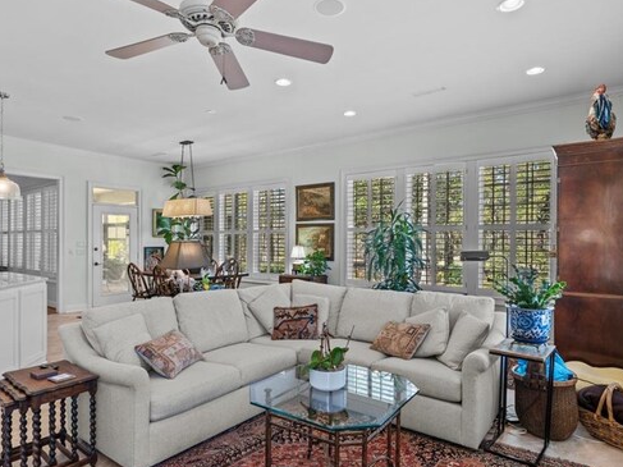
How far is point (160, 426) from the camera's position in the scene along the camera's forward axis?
2.40 meters

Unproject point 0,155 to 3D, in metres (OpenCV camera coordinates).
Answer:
(-4.83, -1.21, 6.49)

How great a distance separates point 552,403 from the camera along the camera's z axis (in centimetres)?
278

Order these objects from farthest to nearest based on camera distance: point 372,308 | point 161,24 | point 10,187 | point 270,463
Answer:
point 10,187 > point 372,308 > point 161,24 > point 270,463

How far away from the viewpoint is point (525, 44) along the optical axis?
3412 millimetres

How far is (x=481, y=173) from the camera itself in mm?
5264

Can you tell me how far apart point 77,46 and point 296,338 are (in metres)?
3.10

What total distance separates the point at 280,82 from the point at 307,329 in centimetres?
248

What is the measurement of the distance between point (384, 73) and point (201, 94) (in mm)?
2012

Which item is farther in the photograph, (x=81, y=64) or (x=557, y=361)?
(x=81, y=64)

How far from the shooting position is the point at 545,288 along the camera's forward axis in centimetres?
275

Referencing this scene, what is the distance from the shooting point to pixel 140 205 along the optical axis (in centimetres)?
850

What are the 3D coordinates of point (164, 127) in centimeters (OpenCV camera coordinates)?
(-212, -153, 604)

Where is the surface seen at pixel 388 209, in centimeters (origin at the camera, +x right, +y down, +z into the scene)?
(113, -35, 611)

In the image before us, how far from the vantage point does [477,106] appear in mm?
4985

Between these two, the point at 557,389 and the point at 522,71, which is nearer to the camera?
the point at 557,389

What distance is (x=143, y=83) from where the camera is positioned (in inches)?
171

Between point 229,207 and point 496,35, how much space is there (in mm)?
6032

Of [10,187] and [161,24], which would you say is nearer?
[161,24]

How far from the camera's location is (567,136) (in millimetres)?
4691

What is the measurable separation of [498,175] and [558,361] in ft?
8.79

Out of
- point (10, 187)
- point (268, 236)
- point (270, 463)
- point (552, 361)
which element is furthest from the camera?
point (268, 236)

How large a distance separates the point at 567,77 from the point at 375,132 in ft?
8.49
